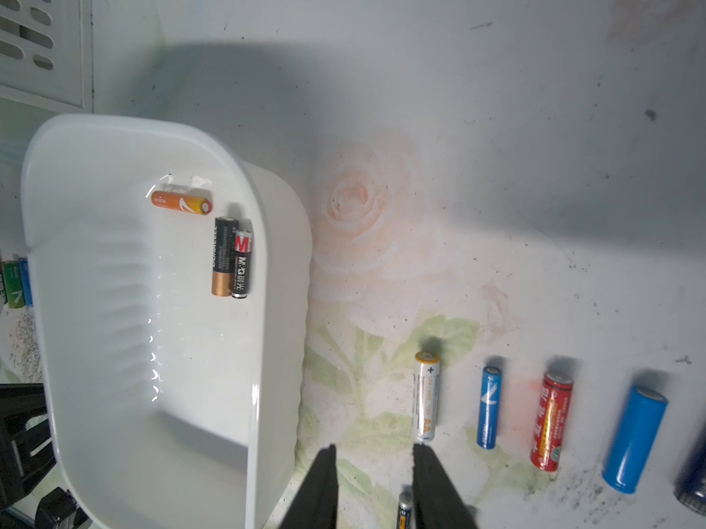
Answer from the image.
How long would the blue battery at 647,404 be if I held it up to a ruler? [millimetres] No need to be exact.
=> 51
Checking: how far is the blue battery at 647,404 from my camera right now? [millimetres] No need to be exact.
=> 144
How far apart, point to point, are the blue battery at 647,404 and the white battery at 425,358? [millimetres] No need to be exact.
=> 104
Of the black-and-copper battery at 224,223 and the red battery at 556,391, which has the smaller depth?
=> red battery
